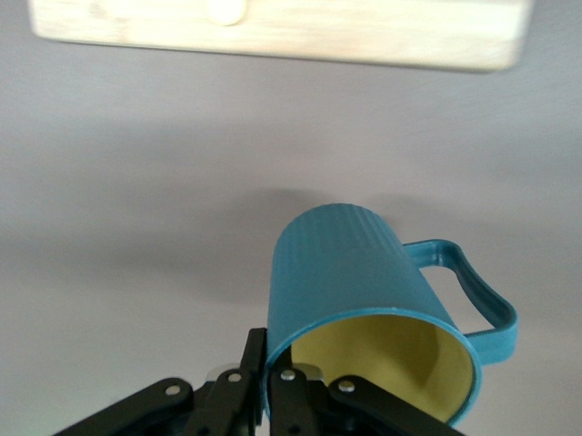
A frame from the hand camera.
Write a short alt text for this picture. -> Black gripper fingers at the rim of a blue mug on a grey surface, with a pale board behind it.
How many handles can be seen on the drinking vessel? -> There is one handle.
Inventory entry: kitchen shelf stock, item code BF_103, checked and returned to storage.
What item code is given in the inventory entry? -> BF_103
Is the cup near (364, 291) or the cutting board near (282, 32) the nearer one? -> cup
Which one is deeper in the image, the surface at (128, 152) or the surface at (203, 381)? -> surface at (203, 381)
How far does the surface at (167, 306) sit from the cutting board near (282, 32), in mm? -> 250
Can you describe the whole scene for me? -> A blue mug with a yellow inside lies on its side on a smooth grey surface, with its handle pointing to the right. Black gripper fingers reach in from the bottom edge, right at the mug's rim. Part of a pale, wood-like board shows along the top.
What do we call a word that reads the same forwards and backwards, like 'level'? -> It is called a palindrome.
